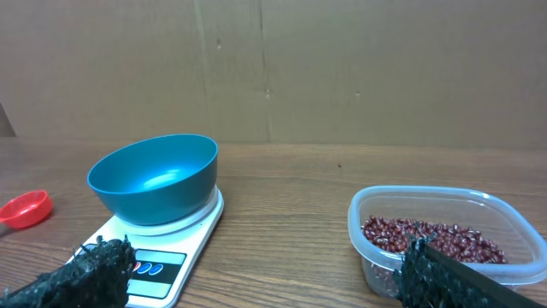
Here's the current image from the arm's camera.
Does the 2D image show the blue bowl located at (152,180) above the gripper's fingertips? yep
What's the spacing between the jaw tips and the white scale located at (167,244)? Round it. 28 cm
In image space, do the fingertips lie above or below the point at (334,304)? above
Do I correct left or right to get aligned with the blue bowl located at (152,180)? left
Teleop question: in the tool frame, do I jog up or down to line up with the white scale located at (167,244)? down
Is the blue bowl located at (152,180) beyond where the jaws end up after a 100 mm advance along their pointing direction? yep
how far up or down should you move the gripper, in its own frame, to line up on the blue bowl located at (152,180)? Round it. down: 15 cm
